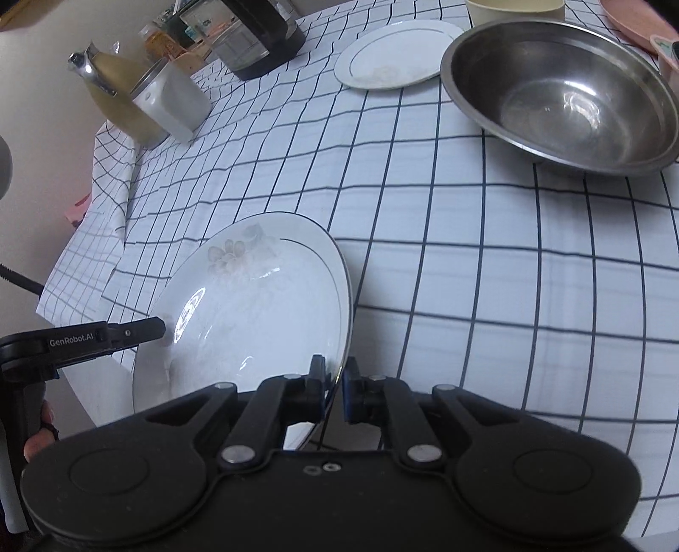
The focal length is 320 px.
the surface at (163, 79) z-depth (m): 0.353
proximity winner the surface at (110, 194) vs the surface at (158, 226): surface at (158, 226)
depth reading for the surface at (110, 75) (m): 0.363
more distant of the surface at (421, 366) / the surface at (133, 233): surface at (133, 233)
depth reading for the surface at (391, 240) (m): 0.217
